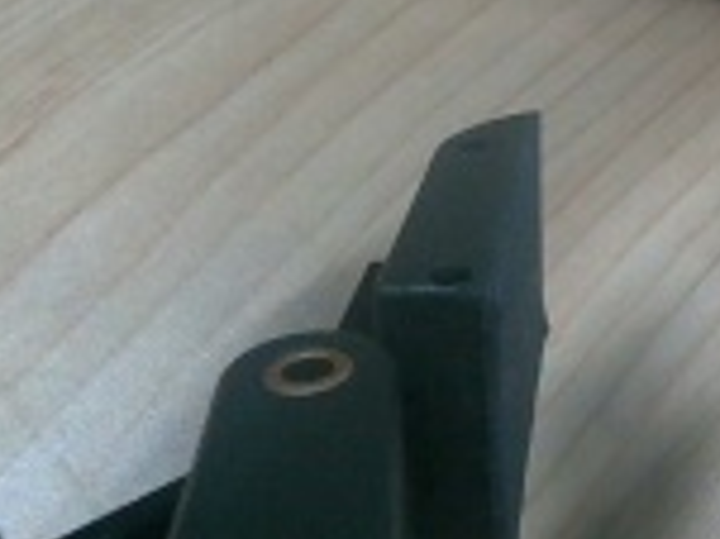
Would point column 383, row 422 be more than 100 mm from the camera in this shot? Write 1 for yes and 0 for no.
0
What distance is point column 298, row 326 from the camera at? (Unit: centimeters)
Approximately 13.2 cm.
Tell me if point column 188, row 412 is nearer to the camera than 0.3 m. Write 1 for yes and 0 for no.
1
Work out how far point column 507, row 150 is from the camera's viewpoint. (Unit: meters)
Roughly 0.093 m.
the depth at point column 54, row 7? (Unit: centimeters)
I'd say 15.4 cm.
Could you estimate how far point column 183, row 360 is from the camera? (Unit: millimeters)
I'd estimate 131 mm.
